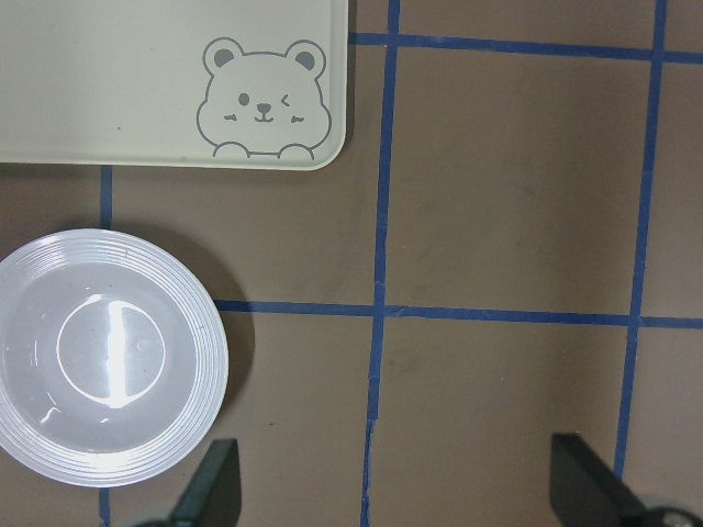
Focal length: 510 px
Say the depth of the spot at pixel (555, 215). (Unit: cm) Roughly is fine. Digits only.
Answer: 46
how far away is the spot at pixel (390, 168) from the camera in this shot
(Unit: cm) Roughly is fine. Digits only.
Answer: 45
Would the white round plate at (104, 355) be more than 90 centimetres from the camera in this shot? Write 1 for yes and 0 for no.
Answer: 0
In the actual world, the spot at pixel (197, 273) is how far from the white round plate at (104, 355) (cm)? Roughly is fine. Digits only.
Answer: 11
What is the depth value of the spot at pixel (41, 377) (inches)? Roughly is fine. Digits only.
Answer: 18
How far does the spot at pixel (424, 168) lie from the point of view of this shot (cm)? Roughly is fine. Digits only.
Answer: 45
